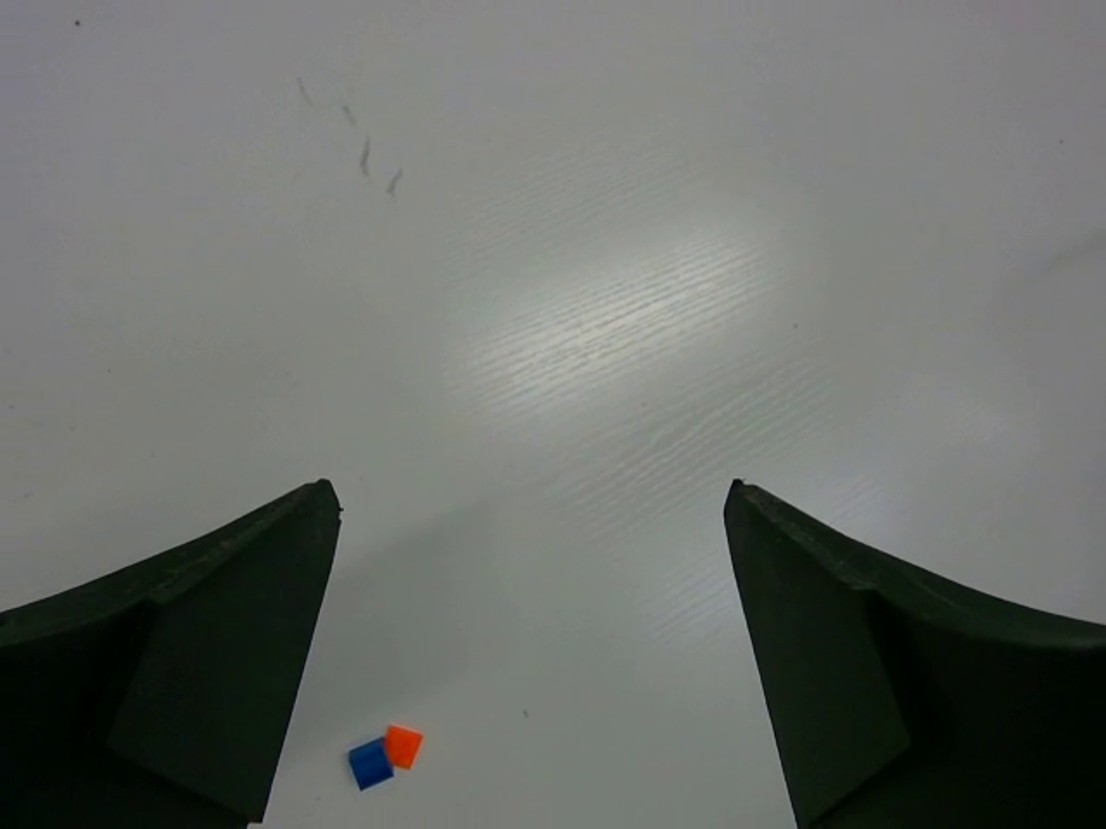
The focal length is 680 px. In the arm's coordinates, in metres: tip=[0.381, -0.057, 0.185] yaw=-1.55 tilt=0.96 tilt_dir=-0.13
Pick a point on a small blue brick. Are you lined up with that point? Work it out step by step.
Small blue brick: at (370, 764)
Spot straight below the gripper: (469, 483)
Gap right in the image ≈ -0.045 m
Gap up in the image ≈ -0.124 m
Image right, in the arm's axes = (cos(yaw), sin(yaw)) = (cos(-1.55), sin(-1.55)) = (0.021, -1.000)
Image up, in the arm's axes = (-sin(yaw), cos(yaw)) = (1.000, 0.021)
Move = gap right * image right + gap up * image up = -0.045 * (0.021, -1.000) + (-0.124) * (1.000, 0.021) = (-0.125, 0.042) m
Target = tip + move = (0.381, -0.057) + (-0.125, 0.042) = (0.256, -0.015) m
Length of the move = sqrt((-0.125)^2 + 0.042^2) = 0.132 m
Lined up (within 0.02 m)? 0.132 >= 0.02, so no
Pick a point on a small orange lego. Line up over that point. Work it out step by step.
Small orange lego: at (401, 741)
Spot straight below the gripper: (469, 483)
Gap right in the image ≈ -0.031 m
Gap up in the image ≈ -0.118 m
Image right, in the arm's axes = (cos(yaw), sin(yaw)) = (cos(-1.55), sin(-1.55)) = (0.021, -1.000)
Image up, in the arm's axes = (-sin(yaw), cos(yaw)) = (1.000, 0.021)
Move = gap right * image right + gap up * image up = -0.031 * (0.021, -1.000) + (-0.118) * (1.000, 0.021) = (-0.119, 0.029) m
Target = tip + move = (0.381, -0.057) + (-0.119, 0.029) = (0.262, -0.028) m
Length of the move = sqrt((-0.119)^2 + 0.029^2) = 0.122 m
Already lined up (within 0.02 m)? 0.122 >= 0.02, so no
